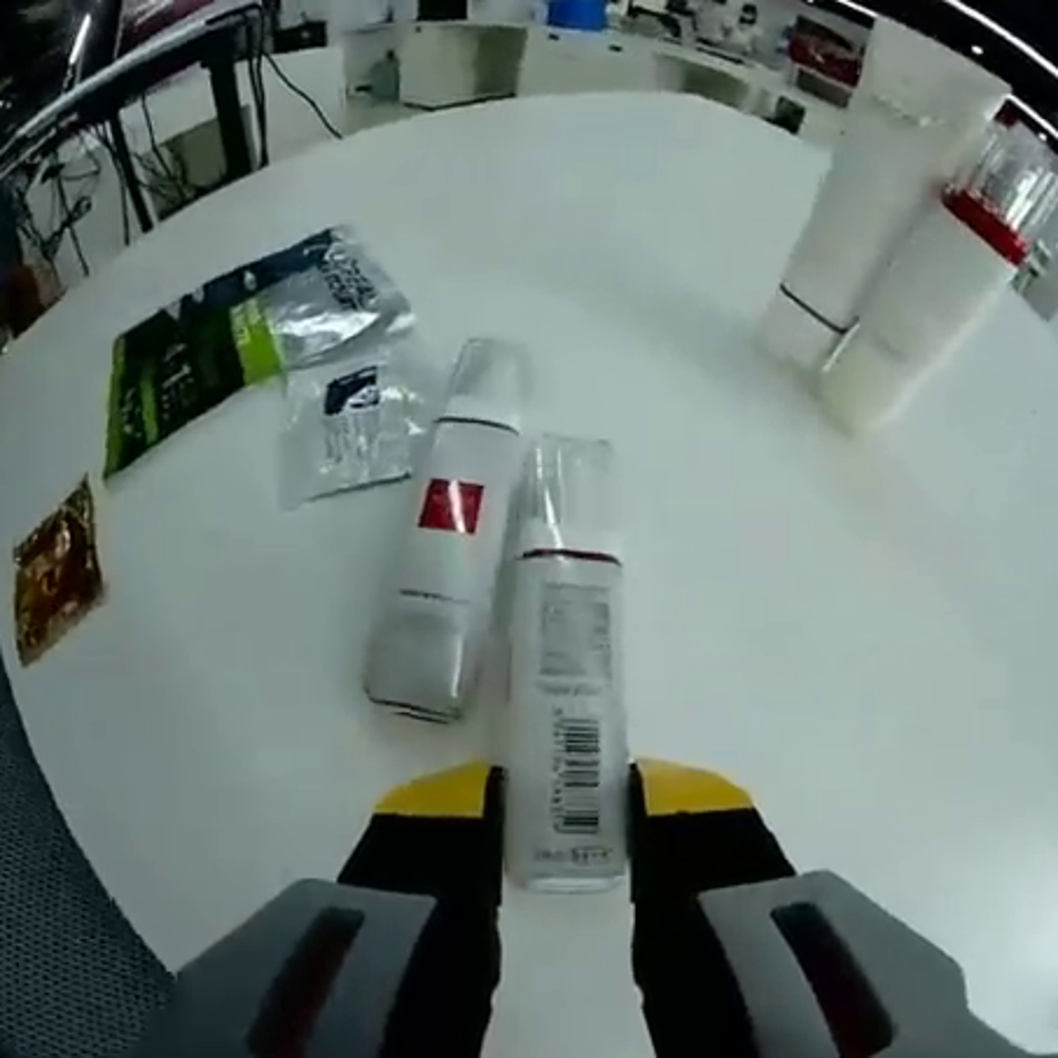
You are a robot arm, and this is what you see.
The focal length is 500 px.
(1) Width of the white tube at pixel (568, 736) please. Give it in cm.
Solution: 3 centimeters
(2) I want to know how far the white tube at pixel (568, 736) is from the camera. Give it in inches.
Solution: 4 inches
